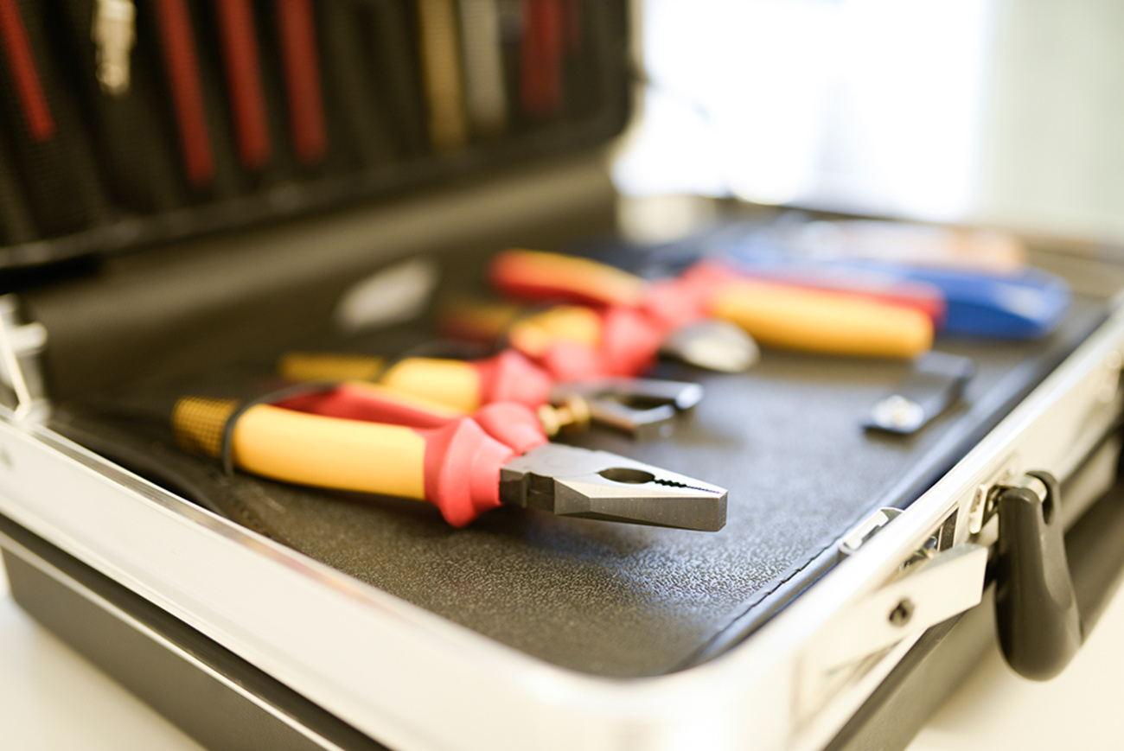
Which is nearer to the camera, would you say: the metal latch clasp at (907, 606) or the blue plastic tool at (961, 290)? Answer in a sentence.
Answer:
Of the metal latch clasp at (907, 606) and the blue plastic tool at (961, 290), the lower depth value goes to the metal latch clasp.
